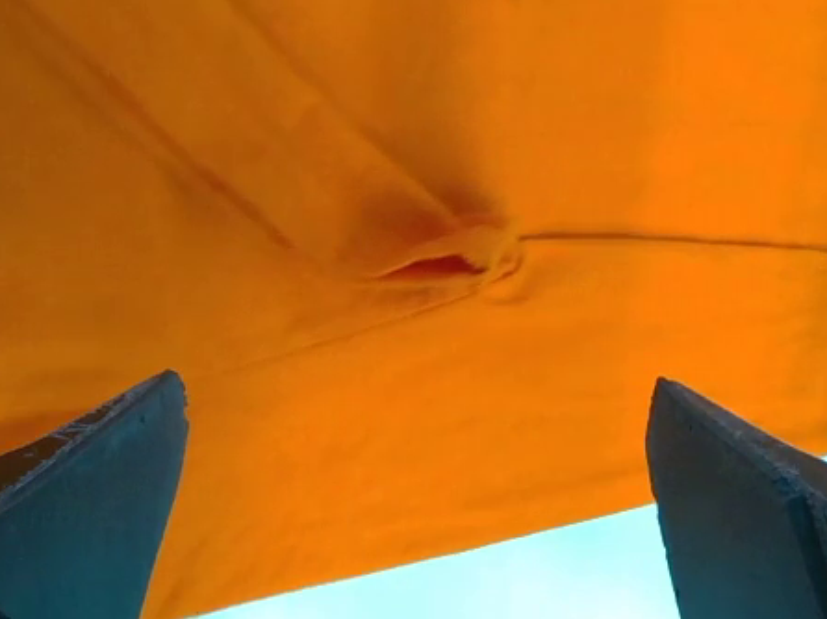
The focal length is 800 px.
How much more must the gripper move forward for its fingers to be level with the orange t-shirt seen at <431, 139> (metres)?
Something like 0.106 m.

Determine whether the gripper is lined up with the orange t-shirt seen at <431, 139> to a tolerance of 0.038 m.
yes

